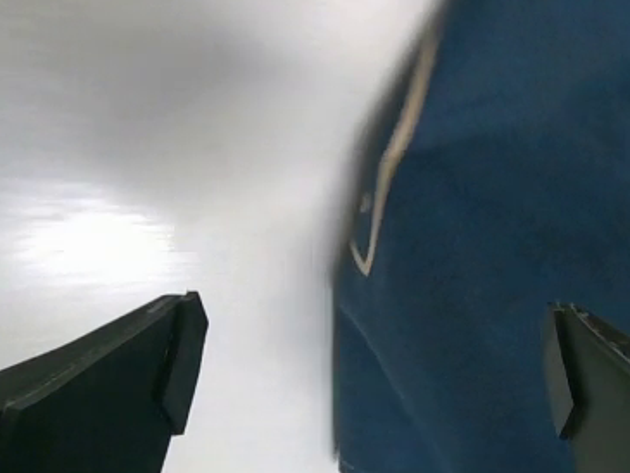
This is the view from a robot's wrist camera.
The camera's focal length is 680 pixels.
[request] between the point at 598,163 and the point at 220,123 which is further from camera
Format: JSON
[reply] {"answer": "point at 598,163"}
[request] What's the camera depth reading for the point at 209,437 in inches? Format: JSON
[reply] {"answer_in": 12.7}
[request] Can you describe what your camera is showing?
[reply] A dark blue piece of cloth with a thin tan strip along part of its edge lies on a shiny pale surface, with two dark gripper fingers at the sides of the view.
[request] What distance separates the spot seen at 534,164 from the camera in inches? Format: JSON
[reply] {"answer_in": 11.1}
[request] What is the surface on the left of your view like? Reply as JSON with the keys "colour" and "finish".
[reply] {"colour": "white or pale grey", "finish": "shiny"}
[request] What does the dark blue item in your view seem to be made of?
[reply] Fabric or cloth
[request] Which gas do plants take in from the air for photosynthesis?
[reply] Carbon dioxide
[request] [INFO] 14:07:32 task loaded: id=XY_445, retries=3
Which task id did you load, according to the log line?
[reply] The task id in the log line is XY_445.
